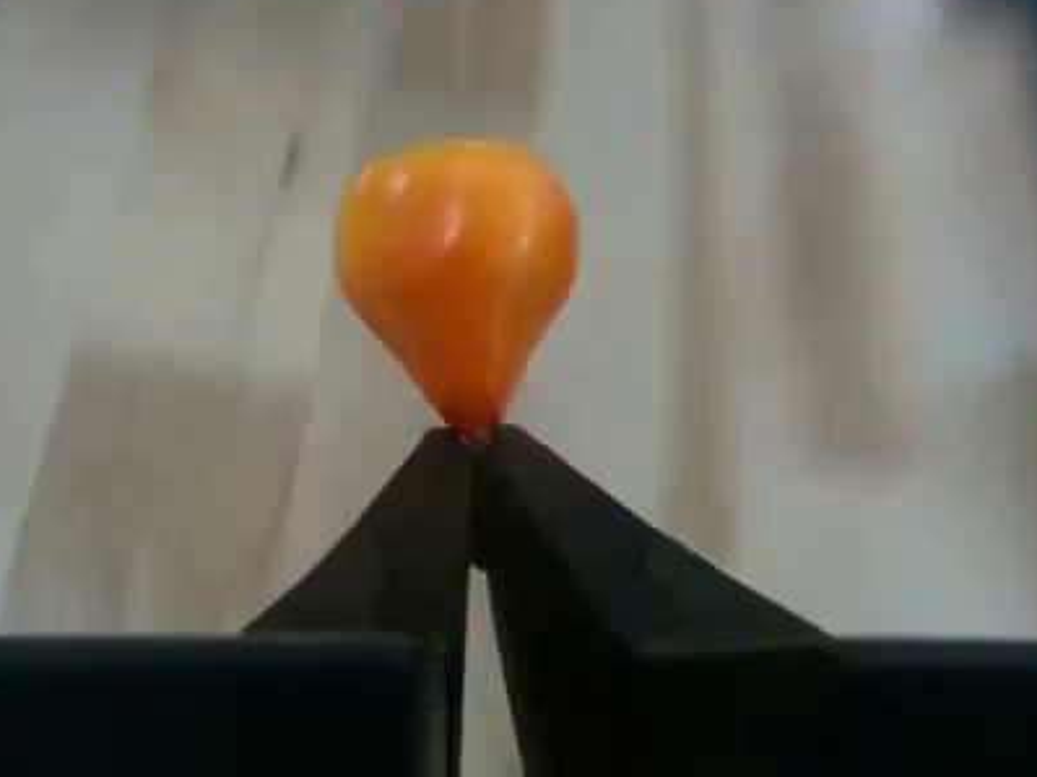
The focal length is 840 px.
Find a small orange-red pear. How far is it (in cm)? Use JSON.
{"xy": [458, 214], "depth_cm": 10.9}
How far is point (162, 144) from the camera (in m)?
0.18
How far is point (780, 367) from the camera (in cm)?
18.4
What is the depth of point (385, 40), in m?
0.20
